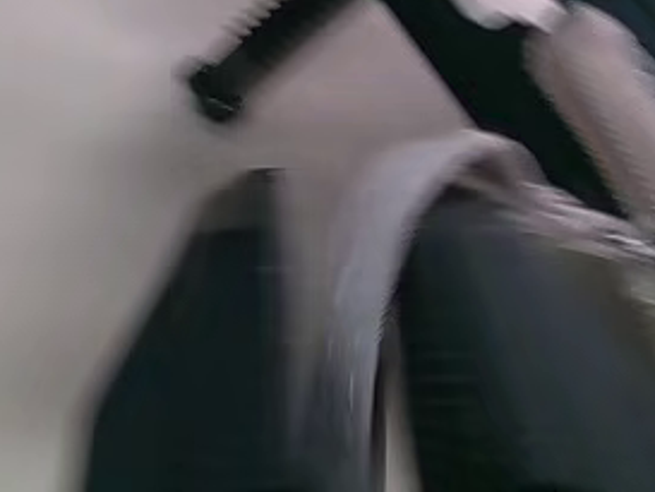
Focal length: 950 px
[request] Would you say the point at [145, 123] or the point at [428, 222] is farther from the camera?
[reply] the point at [145, 123]
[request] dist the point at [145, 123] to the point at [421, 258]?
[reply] 4.1 inches
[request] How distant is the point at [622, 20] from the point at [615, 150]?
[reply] 1.3 inches
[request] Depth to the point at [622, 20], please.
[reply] 5.1 inches
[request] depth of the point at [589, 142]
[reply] 4.2 inches
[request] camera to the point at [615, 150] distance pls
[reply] 4.0 inches
